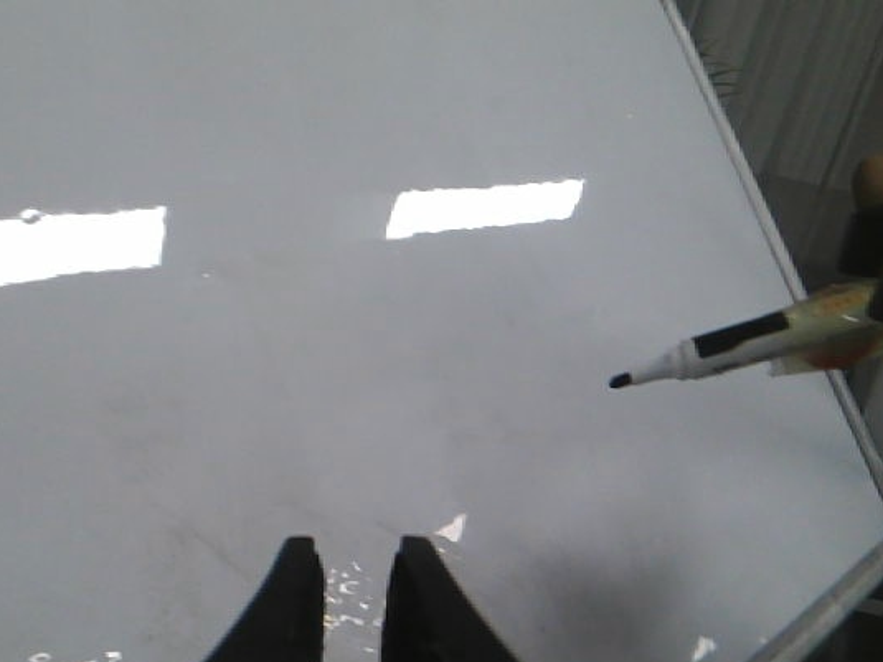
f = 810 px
Test item: indicate whether the marker seen at (731, 339) is located left or right of the gripper.

right

How far ahead, along the approach direction, is the marker seen at (731, 339) from the gripper fingers? In cm, please. Just the number.

15.7

